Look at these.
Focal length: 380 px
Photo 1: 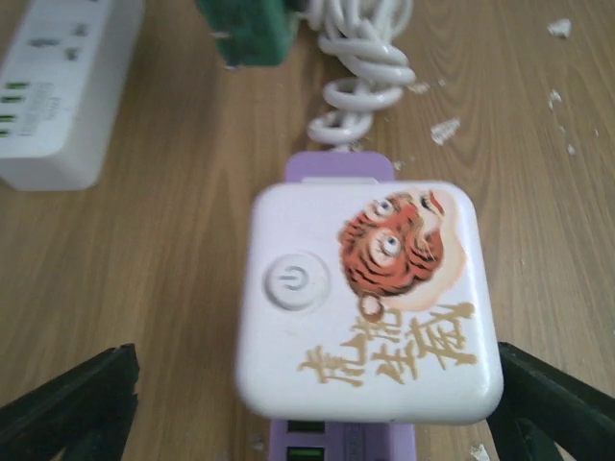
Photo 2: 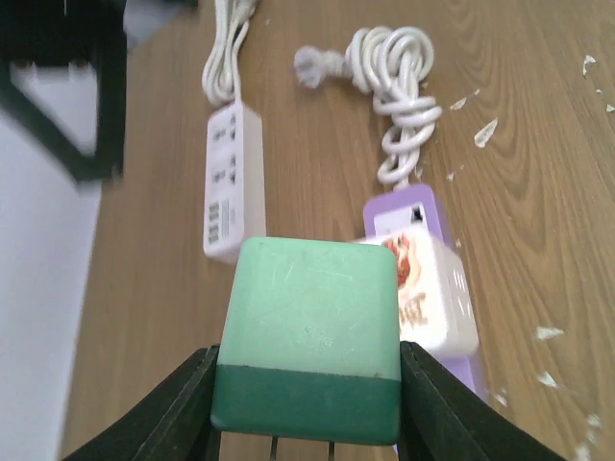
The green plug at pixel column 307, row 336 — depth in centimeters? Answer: 8.4 centimeters.
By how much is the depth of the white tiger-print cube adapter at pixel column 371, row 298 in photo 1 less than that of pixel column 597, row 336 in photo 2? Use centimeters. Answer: 11.2 centimeters.
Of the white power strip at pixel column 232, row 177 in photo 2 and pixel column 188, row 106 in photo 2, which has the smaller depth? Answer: The white power strip at pixel column 232, row 177 in photo 2.
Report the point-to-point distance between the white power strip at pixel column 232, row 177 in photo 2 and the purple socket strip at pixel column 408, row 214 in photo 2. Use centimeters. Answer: 17.6 centimeters.
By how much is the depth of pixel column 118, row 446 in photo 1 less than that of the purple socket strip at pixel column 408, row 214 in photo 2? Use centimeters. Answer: 15.4 centimeters.
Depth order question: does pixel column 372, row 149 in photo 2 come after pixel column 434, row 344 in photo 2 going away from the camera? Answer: Yes.
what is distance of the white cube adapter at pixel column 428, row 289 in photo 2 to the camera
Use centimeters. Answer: 15.8 centimeters.
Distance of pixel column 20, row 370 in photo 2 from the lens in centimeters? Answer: 42.1 centimeters.
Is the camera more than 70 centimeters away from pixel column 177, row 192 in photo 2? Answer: No.
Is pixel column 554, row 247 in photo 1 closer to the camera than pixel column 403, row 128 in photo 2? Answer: Yes.
